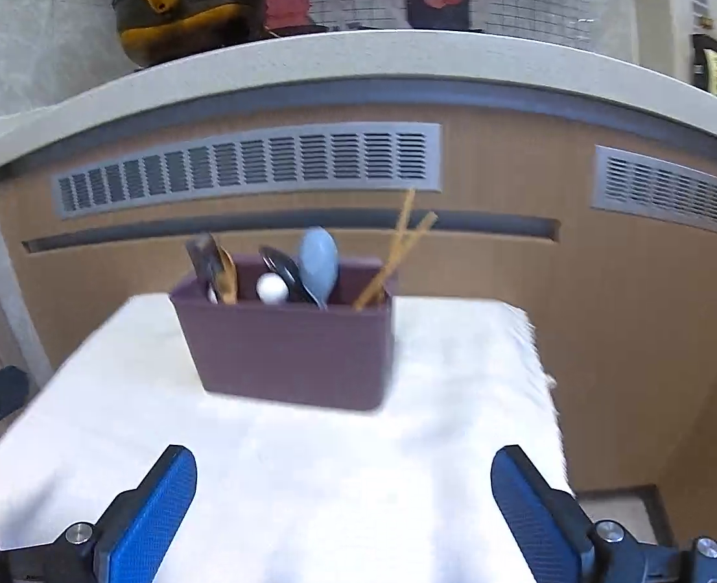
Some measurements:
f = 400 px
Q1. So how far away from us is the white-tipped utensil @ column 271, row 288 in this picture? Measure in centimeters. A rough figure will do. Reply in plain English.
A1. The z-distance from the camera to the white-tipped utensil @ column 271, row 288 is 29 centimeters.

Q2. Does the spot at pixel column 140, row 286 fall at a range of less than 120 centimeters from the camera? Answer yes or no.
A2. Yes.

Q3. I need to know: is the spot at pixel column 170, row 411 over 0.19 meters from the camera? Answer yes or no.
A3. Yes.

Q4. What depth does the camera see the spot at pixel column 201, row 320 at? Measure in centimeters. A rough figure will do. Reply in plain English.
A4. Along the camera's viewing axis, the spot at pixel column 201, row 320 is 31 centimeters out.

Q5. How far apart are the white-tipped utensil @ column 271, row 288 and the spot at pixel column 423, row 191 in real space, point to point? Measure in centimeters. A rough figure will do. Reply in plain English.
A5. The direct distance between the white-tipped utensil @ column 271, row 288 and the spot at pixel column 423, row 191 works out to 24 centimeters.

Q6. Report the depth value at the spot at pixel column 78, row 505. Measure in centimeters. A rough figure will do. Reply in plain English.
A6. The distance from the camera to the spot at pixel column 78, row 505 is 22 centimeters.

